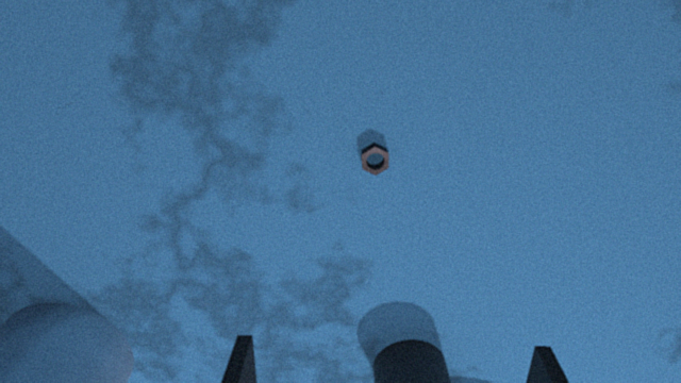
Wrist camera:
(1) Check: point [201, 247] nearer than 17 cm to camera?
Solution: nope
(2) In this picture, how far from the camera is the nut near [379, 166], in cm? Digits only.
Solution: 22.2
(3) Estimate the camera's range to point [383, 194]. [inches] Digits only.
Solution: 9.2
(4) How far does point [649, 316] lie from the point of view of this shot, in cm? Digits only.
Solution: 27.1
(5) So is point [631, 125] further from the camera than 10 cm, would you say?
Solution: yep
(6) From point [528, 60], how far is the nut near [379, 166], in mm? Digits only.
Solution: 81
